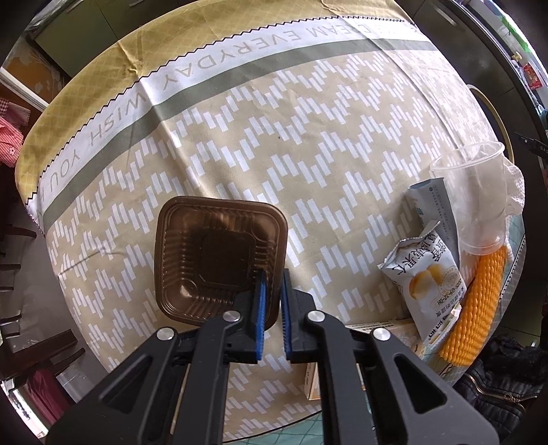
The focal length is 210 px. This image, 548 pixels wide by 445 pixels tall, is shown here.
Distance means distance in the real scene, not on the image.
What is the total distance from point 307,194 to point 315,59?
131 mm

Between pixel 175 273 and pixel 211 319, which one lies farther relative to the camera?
pixel 175 273

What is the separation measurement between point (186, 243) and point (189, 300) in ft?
0.118

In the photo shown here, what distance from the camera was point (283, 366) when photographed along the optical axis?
0.418 feet

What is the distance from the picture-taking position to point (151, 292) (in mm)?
126

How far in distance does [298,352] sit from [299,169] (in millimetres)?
110

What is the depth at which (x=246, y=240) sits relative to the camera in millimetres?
129

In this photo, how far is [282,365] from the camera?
12.8cm

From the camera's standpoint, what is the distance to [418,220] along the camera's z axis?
14.1 centimetres

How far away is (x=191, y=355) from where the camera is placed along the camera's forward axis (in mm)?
62

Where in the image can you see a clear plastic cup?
(476, 199)

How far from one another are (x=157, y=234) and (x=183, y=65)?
15.4 cm

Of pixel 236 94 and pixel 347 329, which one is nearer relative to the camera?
pixel 347 329

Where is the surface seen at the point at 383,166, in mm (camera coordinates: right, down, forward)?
(85, -44, 142)

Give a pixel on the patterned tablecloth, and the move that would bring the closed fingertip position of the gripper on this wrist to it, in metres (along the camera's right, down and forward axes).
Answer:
(309,144), offset (0.026, -0.091, 0.008)

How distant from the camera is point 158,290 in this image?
0.334 feet

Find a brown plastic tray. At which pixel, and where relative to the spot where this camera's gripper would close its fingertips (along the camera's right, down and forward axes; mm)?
[205,260], offset (-42, -12, -3)

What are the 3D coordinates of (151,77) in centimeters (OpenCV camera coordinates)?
(-11.1, -13.5, 13.5)

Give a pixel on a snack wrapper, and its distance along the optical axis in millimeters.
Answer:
(428, 273), 107 millimeters

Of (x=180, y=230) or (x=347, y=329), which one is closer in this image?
(x=347, y=329)

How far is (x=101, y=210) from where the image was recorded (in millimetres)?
126
